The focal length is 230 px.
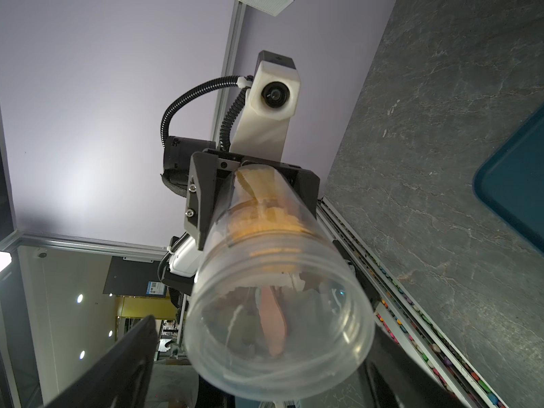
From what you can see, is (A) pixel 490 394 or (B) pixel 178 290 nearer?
(A) pixel 490 394

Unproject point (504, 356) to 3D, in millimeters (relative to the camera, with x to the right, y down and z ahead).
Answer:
(291, 179, 317)

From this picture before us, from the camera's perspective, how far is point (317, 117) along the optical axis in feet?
2.295

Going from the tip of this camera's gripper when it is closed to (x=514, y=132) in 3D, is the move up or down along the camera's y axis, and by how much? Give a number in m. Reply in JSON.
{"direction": "up", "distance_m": 0.138}

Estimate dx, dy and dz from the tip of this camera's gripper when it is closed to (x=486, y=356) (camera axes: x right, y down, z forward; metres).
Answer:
(0.290, 0.140, 0.236)

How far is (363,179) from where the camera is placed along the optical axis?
1.987ft

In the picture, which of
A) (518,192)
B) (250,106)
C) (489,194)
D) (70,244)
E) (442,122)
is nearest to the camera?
(250,106)

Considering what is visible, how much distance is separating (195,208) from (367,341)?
0.149 metres

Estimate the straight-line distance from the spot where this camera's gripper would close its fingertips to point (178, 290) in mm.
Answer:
415

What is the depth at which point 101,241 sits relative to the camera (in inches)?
28.34

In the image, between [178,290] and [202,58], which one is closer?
[178,290]

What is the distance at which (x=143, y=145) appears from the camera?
631mm

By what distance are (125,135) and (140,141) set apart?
0.040 m

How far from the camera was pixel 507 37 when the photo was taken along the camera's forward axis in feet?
1.184

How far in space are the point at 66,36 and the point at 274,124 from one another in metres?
0.662

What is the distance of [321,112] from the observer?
696 mm

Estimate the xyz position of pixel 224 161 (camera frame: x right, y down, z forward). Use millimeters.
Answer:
(-40, -34, 188)

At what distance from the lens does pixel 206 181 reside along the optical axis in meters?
0.163

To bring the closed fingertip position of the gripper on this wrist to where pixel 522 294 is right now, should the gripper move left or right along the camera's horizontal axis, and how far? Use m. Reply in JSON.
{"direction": "right", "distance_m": 0.313}

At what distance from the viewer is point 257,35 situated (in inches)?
22.97

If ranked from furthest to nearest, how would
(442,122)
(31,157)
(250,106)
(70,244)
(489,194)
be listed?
(70,244), (31,157), (442,122), (489,194), (250,106)

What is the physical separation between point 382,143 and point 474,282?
1.047 ft

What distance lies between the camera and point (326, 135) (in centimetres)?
72.8

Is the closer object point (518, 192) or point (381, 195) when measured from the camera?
point (518, 192)

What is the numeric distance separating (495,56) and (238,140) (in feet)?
1.444

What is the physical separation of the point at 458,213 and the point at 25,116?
972 millimetres

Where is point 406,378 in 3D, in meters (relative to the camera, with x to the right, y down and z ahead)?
(0.035, 0.043, 0.065)
